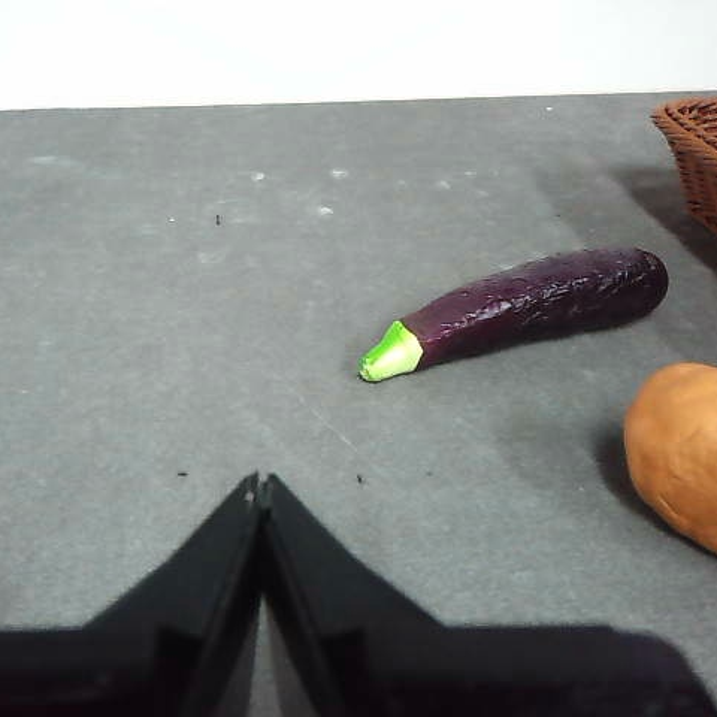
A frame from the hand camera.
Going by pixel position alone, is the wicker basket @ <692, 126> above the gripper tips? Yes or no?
yes
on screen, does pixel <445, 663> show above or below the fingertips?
below
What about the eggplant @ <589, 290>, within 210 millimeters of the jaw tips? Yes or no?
no
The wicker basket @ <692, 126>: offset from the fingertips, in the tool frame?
right 266 millimeters, up 60 millimeters, forward 329 millimeters
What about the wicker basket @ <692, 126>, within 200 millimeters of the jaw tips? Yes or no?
no
